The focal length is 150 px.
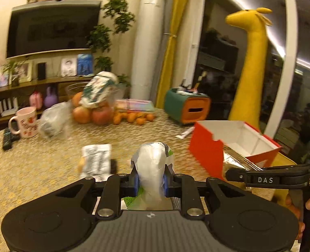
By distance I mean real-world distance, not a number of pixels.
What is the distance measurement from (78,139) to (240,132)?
2.086ft

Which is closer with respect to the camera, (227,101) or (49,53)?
(49,53)

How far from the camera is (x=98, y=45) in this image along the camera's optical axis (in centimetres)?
147.0

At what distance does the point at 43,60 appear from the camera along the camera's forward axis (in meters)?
1.35

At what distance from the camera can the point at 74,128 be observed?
1.722ft

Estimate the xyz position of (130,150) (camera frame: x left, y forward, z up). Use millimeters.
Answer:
(76, 465, -75)

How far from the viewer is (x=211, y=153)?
15.81 inches

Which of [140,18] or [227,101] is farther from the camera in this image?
[227,101]

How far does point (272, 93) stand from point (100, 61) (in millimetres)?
1823

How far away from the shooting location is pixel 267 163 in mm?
404

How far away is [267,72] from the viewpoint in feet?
3.30

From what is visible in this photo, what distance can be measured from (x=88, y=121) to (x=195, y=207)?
58.1 cm

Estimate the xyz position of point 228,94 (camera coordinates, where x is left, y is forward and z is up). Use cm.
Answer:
(-123.7, 232.4, 54.0)

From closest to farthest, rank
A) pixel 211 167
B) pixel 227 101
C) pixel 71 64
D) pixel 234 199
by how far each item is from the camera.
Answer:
pixel 234 199
pixel 211 167
pixel 71 64
pixel 227 101

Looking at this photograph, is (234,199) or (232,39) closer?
(234,199)

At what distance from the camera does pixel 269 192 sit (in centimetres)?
34.2

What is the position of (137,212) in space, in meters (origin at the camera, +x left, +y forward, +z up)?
(0.008, 0.059, -0.038)

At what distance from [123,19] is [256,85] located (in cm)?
154.8

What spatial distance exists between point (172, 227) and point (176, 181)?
0.162ft

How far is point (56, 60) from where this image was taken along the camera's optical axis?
1446mm

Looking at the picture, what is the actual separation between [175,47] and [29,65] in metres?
1.76

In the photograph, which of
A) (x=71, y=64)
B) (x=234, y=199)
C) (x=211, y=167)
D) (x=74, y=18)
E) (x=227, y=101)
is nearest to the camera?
(x=234, y=199)

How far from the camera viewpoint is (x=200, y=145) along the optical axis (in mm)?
449
